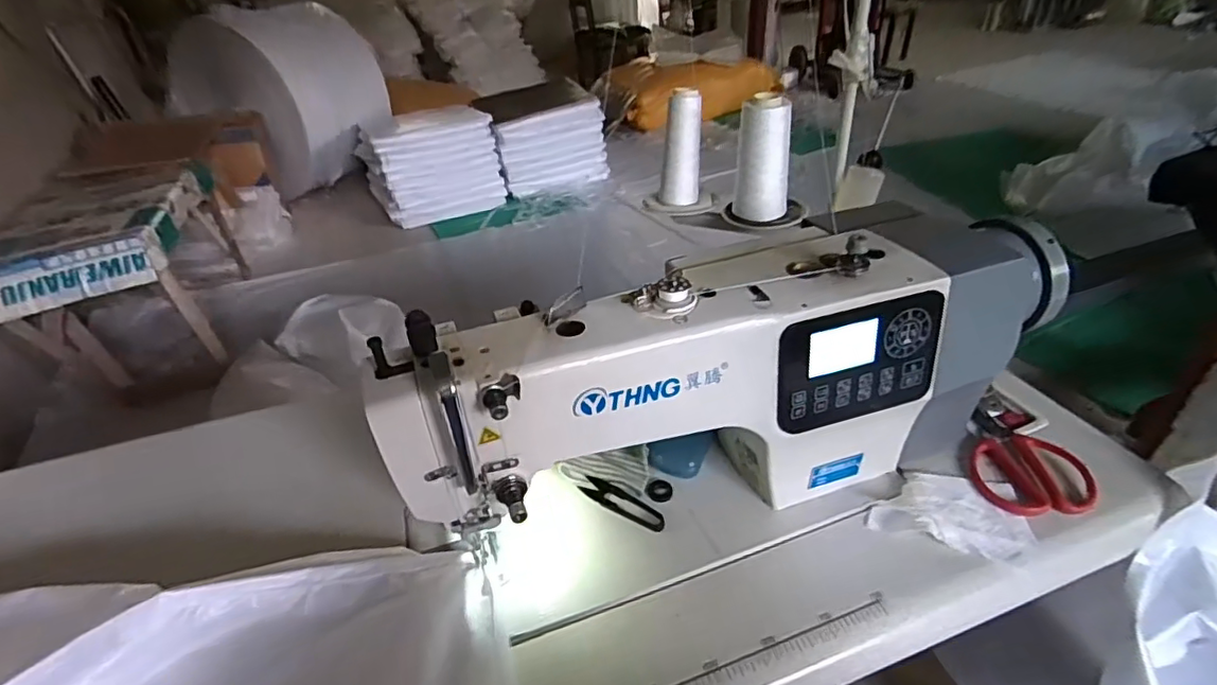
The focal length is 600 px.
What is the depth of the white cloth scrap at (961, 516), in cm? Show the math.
Edges: (875, 503), (1035, 545)
True span ≈ 15.4 cm
Span in the image = sqrt((1035 - 875)^2 + (545 - 503)^2) = 165 px
Depth = focal length * true span / span in the image = 600 * 15.4 / 165 = 56.0 cm
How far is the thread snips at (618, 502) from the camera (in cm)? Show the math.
Edges: (578, 485), (664, 528)
True span ≈ 9.5 cm
Span in the image = sqrt((664 - 578)^2 + (528 - 485)^2) = 96 px
Depth = focal length * true span / span in the image = 600 * 9.5 / 96 = 59.4 cm
